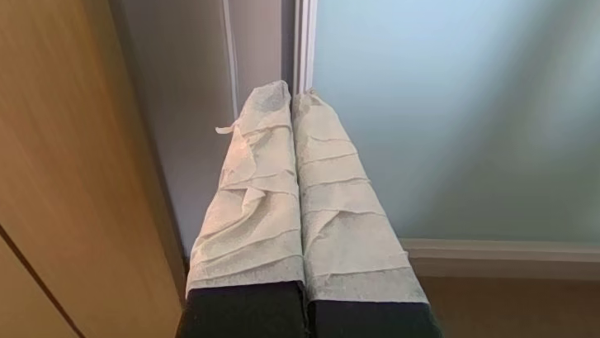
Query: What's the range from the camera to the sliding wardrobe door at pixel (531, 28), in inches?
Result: 20.0 in
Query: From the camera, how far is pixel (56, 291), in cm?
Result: 51.1 cm
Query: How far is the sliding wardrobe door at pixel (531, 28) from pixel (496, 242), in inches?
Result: 16.8 in
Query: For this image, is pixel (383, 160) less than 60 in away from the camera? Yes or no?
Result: Yes
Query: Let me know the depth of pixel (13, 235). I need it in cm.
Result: 42.6 cm
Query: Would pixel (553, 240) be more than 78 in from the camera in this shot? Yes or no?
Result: No
